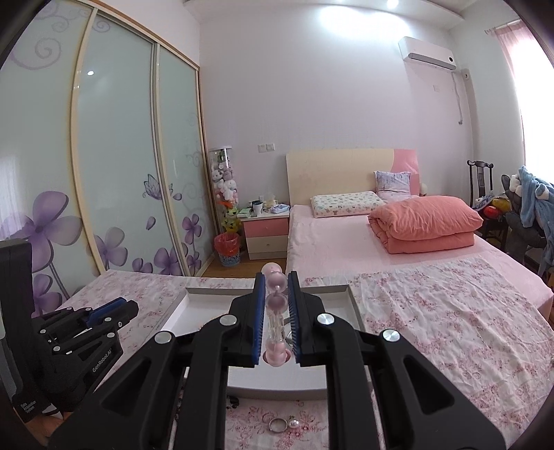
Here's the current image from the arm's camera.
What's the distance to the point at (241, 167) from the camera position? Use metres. The depth is 2.245 metres.
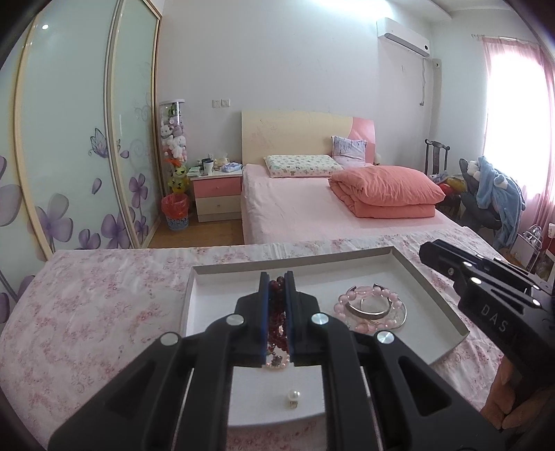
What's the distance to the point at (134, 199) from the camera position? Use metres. The depth is 1.392 metres.
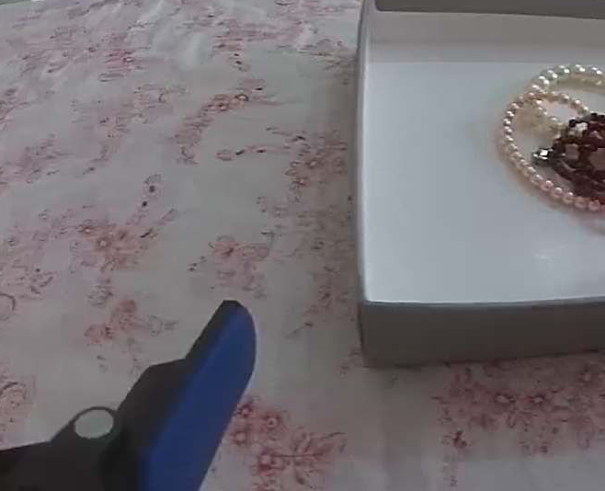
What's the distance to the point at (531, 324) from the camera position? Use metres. The depth is 0.151 metres.
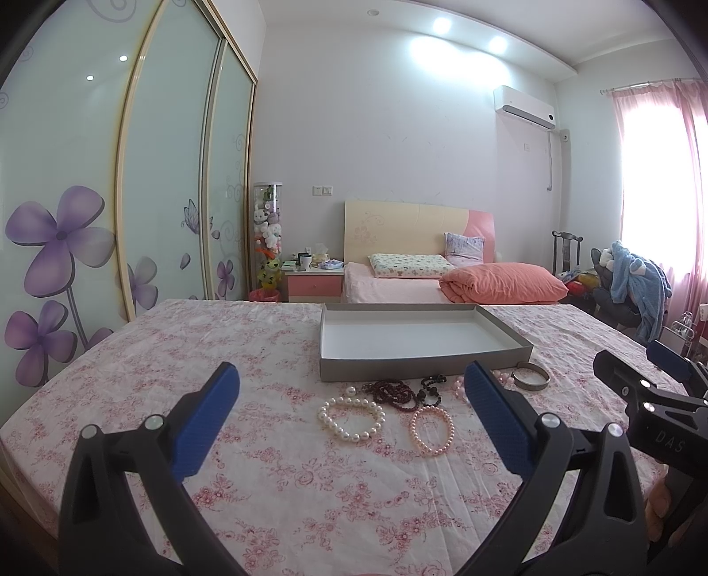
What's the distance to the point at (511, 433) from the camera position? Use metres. The depth is 0.066 metres.
